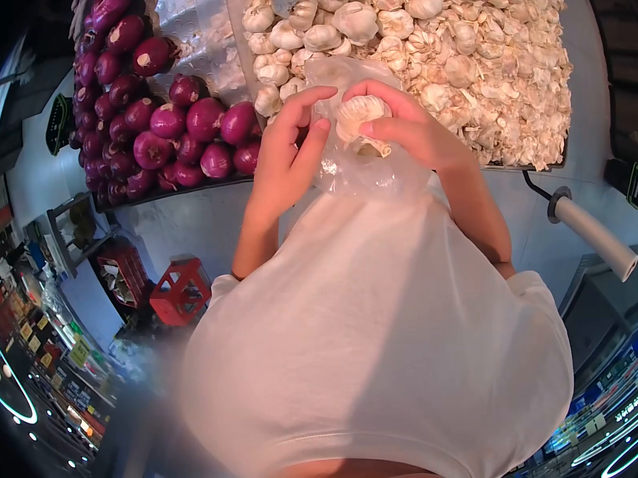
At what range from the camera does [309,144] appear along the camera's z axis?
0.774 feet

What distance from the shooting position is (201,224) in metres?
1.770

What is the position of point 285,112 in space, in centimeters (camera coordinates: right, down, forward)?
(-3.3, -11.7, 20.6)

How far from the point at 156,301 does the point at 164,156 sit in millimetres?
1703

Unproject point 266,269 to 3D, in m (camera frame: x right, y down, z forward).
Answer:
(-0.063, 0.037, 0.286)

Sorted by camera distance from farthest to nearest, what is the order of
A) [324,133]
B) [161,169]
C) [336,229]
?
[161,169] > [336,229] > [324,133]

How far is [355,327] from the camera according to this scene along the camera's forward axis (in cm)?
19.3

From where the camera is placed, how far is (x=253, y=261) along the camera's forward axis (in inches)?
13.45

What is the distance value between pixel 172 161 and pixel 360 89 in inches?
20.93

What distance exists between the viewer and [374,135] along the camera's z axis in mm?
207

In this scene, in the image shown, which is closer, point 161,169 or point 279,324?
point 279,324

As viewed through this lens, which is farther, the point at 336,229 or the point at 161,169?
the point at 161,169

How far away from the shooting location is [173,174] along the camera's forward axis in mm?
511

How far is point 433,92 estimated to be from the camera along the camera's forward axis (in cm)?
31.3

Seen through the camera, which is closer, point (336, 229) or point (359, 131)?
point (359, 131)

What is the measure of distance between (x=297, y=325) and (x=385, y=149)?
0.177 metres

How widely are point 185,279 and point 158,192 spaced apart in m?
1.576

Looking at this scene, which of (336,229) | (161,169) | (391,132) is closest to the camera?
(391,132)

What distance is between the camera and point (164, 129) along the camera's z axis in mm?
395

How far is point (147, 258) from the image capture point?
1.971 meters

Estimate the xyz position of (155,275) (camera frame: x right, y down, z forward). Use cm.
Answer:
(-165.6, 35.7, 204.8)

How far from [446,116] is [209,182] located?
0.528 metres

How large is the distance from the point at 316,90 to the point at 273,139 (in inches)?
2.44
